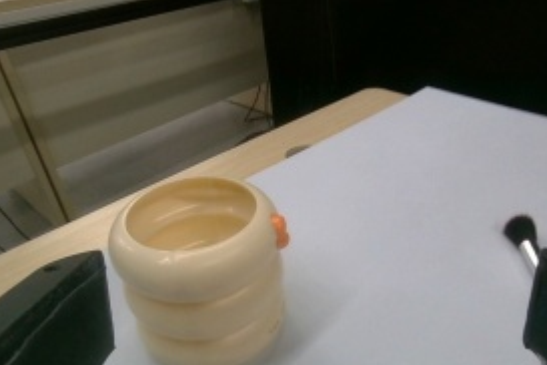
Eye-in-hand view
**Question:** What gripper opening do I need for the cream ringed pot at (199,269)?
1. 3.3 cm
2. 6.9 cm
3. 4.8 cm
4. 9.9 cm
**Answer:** 4.

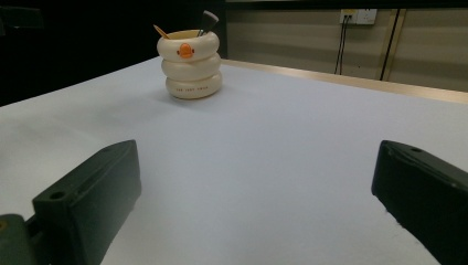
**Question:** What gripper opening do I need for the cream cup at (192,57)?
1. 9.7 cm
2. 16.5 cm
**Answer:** 1.

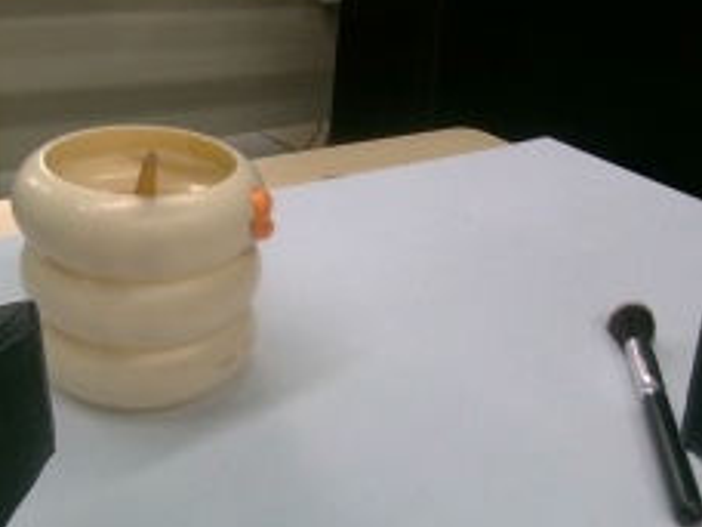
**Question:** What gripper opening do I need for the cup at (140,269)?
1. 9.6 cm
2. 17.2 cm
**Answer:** 1.

